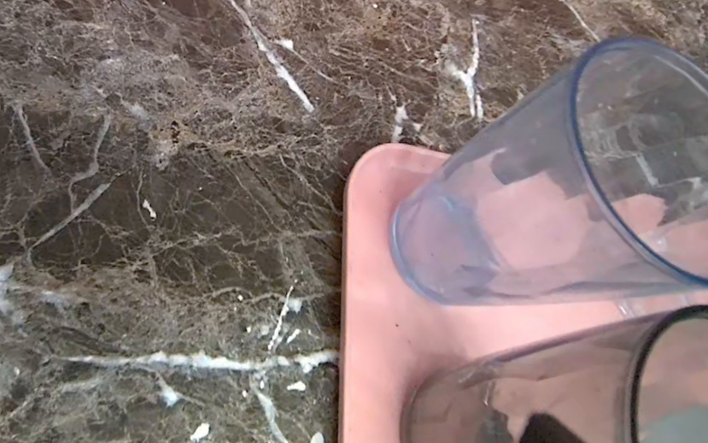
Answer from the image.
the point at <47, 192> / the point at <297, 336> distance (cm): 14
the point at <685, 440> / the point at <236, 102> distance (cm): 23
the point at <693, 226> / the point at <178, 42> distance (cm): 24
larger camera distance the point at <693, 226> or the point at <178, 42>: point at <178, 42>
